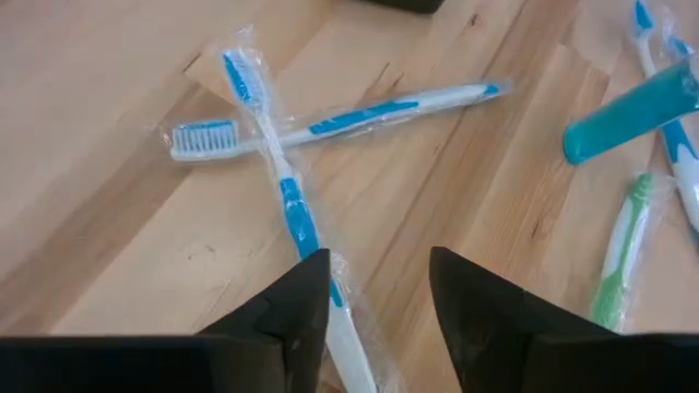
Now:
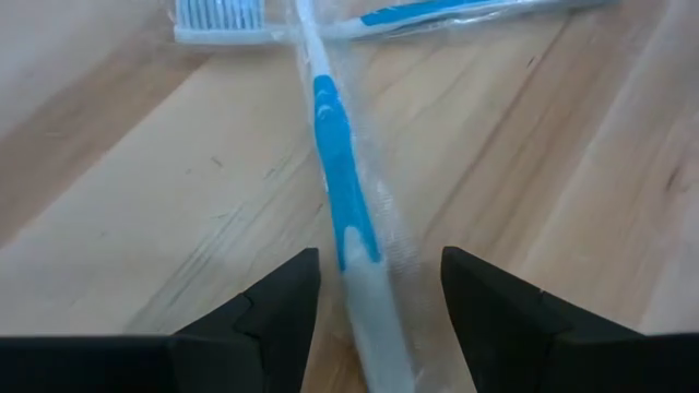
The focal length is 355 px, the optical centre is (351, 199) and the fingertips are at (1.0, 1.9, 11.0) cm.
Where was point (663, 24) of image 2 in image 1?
[529, 111]
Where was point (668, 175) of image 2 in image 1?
[533, 227]
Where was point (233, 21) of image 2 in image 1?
[215, 143]
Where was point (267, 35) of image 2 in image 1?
[240, 150]
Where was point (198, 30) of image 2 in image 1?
[189, 150]
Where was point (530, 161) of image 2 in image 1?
[438, 225]
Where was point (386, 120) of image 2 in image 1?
[332, 204]
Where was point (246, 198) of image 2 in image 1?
[234, 273]
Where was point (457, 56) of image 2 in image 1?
[381, 150]
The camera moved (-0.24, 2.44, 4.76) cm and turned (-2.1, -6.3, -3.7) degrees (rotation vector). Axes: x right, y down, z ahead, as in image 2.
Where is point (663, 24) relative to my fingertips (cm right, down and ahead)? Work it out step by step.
Same point in image 1: (529, 111)
Lens distortion: small
Corrected for the turn = (529, 111) rotated by (2.1, 6.3, 3.7) degrees = (589, 105)
Disparity in y = 105 - 24 = 81 px
Pixels from centre = 105 - 199 = -94 px
Depth = (focal length · move down - pixels from centre · move ahead) / disparity = (355 · 2.44 - (-94) · 4.76) / 81 = (866.2 - (-447.44)) / 81 = 1313.64 / 81 = 16.2 cm
Right of the camera ≈ 14.4 cm
Down from the camera ≈ -8.1 cm
From the fingertips = (right, down, depth) - fingertips = (14.4, -8.1, 16.2) - (1.0, 1.9, 11.0) = (13.4, -10.0, 5.2) cm
Would closing now pinch that exact spot? no
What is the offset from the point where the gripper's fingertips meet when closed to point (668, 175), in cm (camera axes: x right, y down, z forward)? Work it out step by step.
Same point in image 1: (533, 227)
Lens distortion: small
Corrected for the turn = (533, 227) rotated by (2.1, 6.3, 3.7) degrees = (583, 229)
Disparity in x = 583 - 668 = -85 px
Pixels from centre = 583 - 351 = 232 px
Depth = (focal length · move right - pixels from centre · move ahead) / disparity = (355 · (-0.24) - 232 · 4.76) / (-85) = (-85.2 - 1104.32) / (-85) = -1189.52 / (-85) = 14.0 cm
Right of the camera ≈ 12.7 cm
Down from the camera ≈ -1.0 cm
From the fingertips = (right, down, depth) - fingertips = (12.7, -1.0, 14.0) - (1.0, 1.9, 11.0) = (11.7, -2.9, 3.0) cm
Would closing now pinch that exact spot? no
